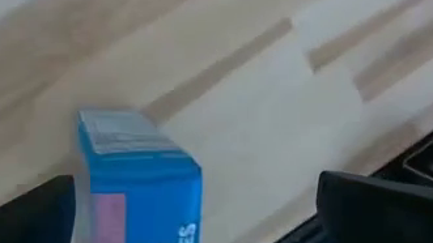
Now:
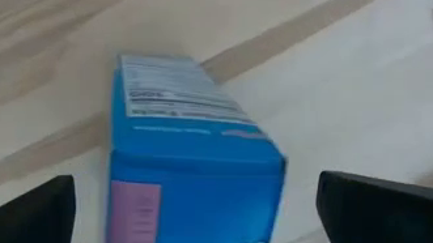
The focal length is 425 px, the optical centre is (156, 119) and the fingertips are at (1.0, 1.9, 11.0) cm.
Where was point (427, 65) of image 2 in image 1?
[308, 94]
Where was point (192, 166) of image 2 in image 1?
[141, 181]
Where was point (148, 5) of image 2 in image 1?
[94, 71]
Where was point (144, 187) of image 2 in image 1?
[114, 196]
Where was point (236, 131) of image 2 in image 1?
[169, 154]
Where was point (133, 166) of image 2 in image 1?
[105, 184]
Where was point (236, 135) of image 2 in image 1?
[169, 156]
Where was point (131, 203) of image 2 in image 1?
[106, 207]
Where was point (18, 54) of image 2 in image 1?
out of view
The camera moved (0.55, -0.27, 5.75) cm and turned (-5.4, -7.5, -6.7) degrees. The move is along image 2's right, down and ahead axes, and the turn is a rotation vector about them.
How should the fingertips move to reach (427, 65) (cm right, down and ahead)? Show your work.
Match in image 1: (308, 94)
Lens distortion: small
With the camera's turn undone = (308, 94) rotated by (5.4, 7.5, 6.7) degrees = (380, 73)
Disparity in x = 380 - 427 = -47 px
Pixels from centre = 380 - 156 = 224 px
Depth = (focal length * move right - pixels from centre * move ahead) / disparity = (425 * 0.55 - 224 * 5.75) / (-47) = (233.75 - 1288) / (-47) = -1054.25 / (-47) = 22.4 cm
Right of the camera = (x - centre x) * depth / focal length = (427 - 156) * 22.4 / 425 = 14.3 cm
Down from the camera = (y - centre y) * depth / focal length = (65 - 119) * 22.4 / 425 = -2.8 cm
Offset = (right, down, depth) - fingertips = (14.3, -2.8, 22.4) - (1.0, 1.9, 11.0) = (13.3, -4.7, 11.4) cm
Is that point where the fingertips would close? no
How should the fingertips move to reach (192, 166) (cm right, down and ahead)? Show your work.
Match in image 1: (141, 181)
Lens distortion: small
With the camera's turn undone = (141, 181) rotated by (5.4, 7.5, 6.7) degrees = (192, 142)
Disparity in y = 142 - 166 = -24 px
Pixels from centre = 142 - 119 = 23 px
Depth = (focal length * move down - pixels from centre * move ahead) / disparity = (425 * (-0.27) - 23 * 5.75) / (-24) = (-114.75 - 132.25) / (-24) = -247 / (-24) = 10.3 cm
Right of the camera = (x - centre x) * depth / focal length = (192 - 156) * 10.3 / 425 = 0.9 cm
Down from the camera = (y - centre y) * depth / focal length = (166 - 119) * 10.3 / 425 = 1.1 cm
Offset = (right, down, depth) - fingertips = (0.9, 1.1, 10.3) - (1.0, 1.9, 11.0) = (-0.1, -0.8, -0.7) cm
Is that point where the fingertips would close? yes
